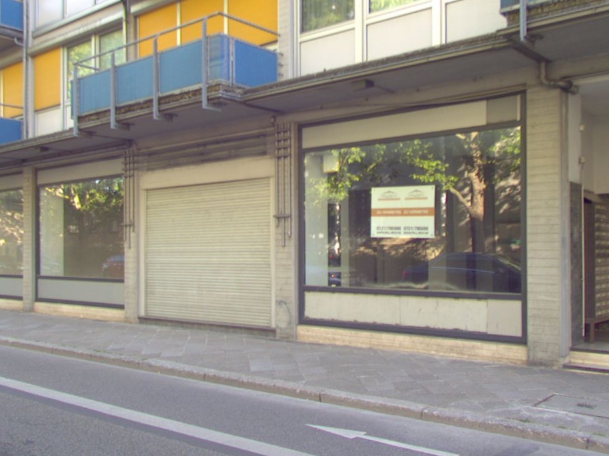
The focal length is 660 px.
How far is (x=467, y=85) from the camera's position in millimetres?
8703

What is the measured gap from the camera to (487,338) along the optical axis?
8534mm

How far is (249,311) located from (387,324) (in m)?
2.62

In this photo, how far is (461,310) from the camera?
8804 mm

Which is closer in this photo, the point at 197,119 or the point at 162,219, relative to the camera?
the point at 197,119

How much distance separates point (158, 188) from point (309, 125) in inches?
146

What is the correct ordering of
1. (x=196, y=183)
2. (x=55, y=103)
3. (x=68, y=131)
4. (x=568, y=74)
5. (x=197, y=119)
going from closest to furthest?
(x=568, y=74), (x=197, y=119), (x=196, y=183), (x=68, y=131), (x=55, y=103)

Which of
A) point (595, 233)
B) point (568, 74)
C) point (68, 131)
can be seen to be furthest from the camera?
point (68, 131)

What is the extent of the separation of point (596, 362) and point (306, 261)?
4312 mm

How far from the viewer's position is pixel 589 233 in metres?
8.51

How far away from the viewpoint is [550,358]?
26.2ft

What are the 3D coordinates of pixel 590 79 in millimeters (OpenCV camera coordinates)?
(3323, -1690, 8029)

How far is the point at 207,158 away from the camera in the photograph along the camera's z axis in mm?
11587

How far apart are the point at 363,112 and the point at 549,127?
2716 millimetres

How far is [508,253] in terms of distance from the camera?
1718 cm

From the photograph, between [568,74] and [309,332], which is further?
[309,332]

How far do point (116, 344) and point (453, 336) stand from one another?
5290 mm

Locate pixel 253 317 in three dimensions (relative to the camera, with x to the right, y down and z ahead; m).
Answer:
(-0.87, 1.45, 10.99)

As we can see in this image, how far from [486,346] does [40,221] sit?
11199 millimetres

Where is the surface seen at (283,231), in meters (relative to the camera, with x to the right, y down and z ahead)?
(-0.35, 0.06, 10.55)

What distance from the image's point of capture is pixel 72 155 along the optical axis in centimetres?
1406

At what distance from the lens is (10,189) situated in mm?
16116

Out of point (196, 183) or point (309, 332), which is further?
point (196, 183)
